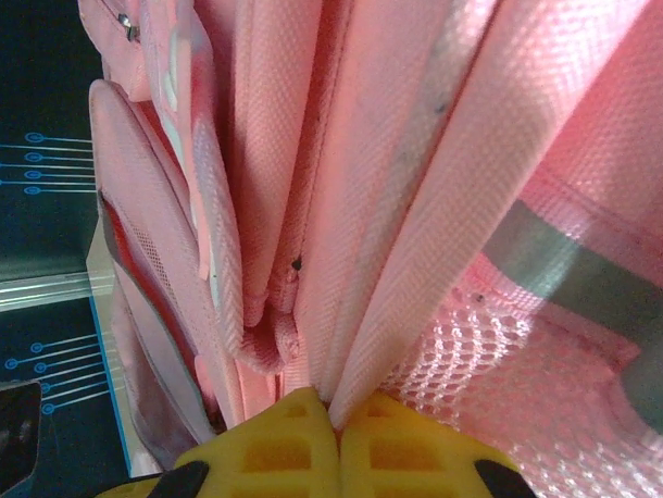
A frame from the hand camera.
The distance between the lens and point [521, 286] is 7.5 centimetres.
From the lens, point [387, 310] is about 7.2 centimetres away.
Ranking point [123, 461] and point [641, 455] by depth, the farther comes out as point [123, 461].
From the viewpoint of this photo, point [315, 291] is 9.2 centimetres away.
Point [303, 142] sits 9.0 centimetres from the camera.
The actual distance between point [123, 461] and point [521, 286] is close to 87.7 centimetres.
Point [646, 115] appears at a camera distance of 6.1 centimetres.
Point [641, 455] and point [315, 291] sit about 6.6 centimetres from each other.
